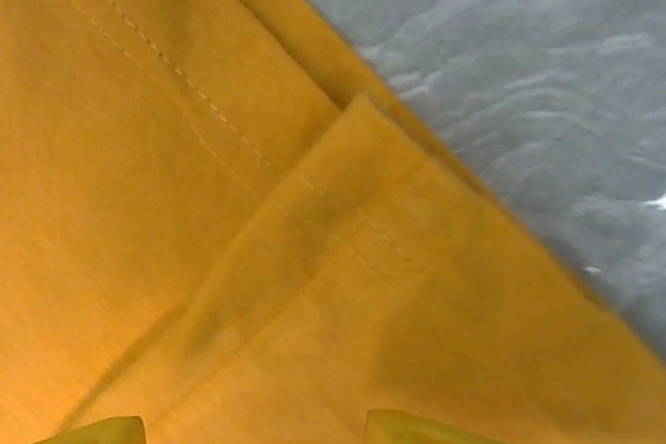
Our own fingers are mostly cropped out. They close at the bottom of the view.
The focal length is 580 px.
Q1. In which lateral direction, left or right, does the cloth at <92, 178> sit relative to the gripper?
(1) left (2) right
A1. 1

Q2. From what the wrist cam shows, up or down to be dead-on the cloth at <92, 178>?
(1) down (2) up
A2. 2

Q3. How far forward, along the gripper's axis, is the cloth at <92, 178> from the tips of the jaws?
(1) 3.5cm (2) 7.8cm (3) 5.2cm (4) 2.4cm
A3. 1

